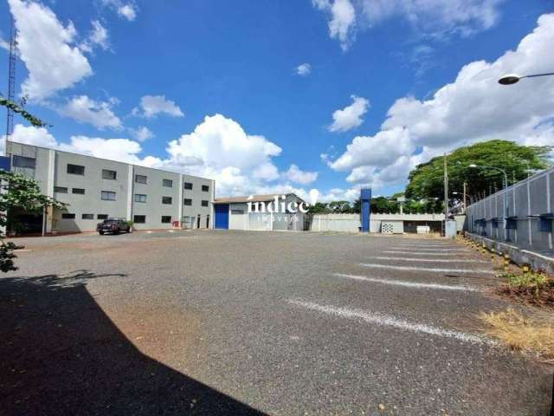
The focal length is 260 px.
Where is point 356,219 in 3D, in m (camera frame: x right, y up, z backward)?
(11.22, -1.66, -37.44)

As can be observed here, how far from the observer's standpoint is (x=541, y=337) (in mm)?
3268

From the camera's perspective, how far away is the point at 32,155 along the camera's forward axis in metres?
24.8

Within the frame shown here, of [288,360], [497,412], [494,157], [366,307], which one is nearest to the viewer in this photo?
[497,412]

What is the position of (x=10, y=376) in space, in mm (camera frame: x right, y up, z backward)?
(-2550, -1613, -2531)

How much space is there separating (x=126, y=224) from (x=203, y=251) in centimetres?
1913

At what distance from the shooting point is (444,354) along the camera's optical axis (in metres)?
2.94

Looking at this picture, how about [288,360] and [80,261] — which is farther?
[80,261]

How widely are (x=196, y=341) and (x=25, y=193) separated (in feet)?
12.3

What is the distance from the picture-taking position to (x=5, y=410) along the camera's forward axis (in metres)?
2.08

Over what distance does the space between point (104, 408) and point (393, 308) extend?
4.14m

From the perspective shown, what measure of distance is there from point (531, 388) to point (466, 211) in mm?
29978

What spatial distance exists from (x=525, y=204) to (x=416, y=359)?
10340 millimetres

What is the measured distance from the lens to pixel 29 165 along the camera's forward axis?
24.7 m

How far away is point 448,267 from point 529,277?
3.35m

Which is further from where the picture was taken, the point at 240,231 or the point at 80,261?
the point at 240,231

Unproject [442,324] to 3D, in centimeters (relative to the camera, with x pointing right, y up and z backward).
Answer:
(239, -168, -381)

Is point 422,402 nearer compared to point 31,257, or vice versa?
point 422,402

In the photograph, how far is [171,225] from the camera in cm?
3766

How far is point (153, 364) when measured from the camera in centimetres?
279

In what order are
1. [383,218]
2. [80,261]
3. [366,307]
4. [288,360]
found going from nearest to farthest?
[288,360] → [366,307] → [80,261] → [383,218]

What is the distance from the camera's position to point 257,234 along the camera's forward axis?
2739 cm

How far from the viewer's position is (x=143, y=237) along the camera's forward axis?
858 inches
